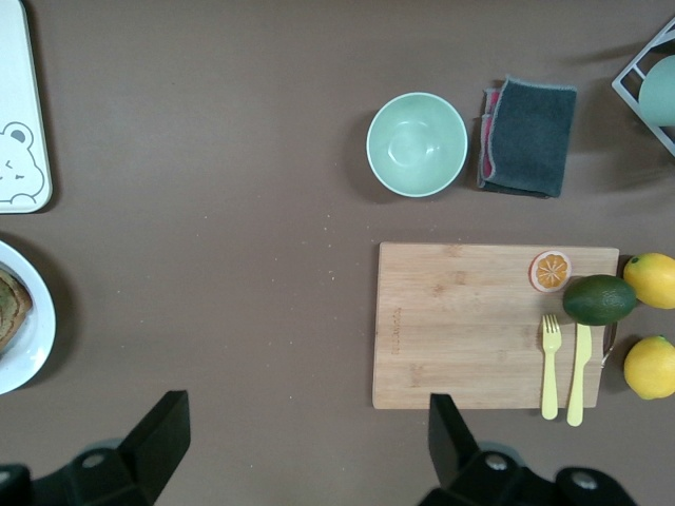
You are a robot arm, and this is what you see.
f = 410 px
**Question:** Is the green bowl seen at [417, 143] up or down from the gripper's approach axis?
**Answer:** up

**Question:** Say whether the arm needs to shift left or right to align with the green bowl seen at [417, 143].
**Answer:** right

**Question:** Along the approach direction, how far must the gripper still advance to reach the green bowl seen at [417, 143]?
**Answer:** 14.8 in

